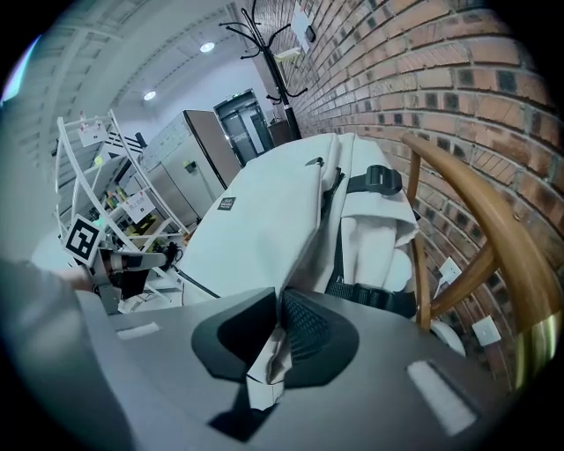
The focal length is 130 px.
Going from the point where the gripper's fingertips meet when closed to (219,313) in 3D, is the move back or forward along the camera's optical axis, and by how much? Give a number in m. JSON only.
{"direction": "back", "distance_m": 0.045}

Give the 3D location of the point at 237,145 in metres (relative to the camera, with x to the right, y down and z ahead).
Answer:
(-1.630, -2.976, 4.488)

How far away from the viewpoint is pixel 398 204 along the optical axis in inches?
3.92

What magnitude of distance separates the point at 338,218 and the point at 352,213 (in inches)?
0.55

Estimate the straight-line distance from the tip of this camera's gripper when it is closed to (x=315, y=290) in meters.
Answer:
0.039

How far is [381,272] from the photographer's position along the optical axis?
9.9 cm

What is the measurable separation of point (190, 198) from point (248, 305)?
2808 millimetres

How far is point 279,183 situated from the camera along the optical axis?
183 mm

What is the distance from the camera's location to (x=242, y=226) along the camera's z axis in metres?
0.177

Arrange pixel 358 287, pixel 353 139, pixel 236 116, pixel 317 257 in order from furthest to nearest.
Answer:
pixel 236 116 → pixel 353 139 → pixel 317 257 → pixel 358 287

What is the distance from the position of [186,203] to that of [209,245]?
2.795 metres

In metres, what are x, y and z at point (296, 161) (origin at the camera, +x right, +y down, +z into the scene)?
(0.025, -0.099, 0.197)

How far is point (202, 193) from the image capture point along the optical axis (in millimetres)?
2181

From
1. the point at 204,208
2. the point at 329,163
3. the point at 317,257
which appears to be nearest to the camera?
the point at 317,257

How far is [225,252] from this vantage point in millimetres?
170

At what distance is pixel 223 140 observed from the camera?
2.330 metres

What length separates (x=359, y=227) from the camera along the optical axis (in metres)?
0.118

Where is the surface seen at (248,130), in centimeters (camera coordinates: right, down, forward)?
(-114.5, -339.7, 418.4)

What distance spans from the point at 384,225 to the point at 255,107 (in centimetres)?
548.6

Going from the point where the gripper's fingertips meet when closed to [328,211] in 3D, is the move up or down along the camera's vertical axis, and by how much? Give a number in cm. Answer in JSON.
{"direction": "up", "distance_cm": 6.6}

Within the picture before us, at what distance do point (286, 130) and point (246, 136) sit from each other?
8.793 feet

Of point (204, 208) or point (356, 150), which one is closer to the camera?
point (356, 150)

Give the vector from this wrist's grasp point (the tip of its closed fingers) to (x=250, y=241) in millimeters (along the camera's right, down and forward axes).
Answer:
(-29, -32, 49)

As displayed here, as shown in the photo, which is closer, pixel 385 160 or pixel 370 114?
pixel 385 160

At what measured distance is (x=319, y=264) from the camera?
11.9 cm

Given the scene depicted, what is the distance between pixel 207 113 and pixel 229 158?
1.032m

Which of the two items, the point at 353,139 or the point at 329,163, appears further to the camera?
the point at 353,139
